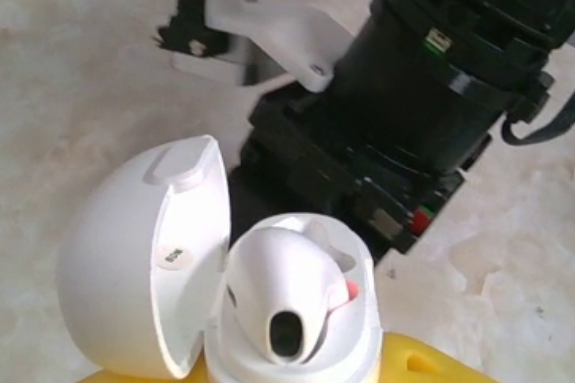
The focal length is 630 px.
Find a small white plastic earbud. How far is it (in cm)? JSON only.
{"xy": [285, 284], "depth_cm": 6.6}
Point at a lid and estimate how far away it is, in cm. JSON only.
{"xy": [141, 261], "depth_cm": 6.3}
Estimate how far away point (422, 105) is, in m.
0.194
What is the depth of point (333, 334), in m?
0.069
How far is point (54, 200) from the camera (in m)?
0.278
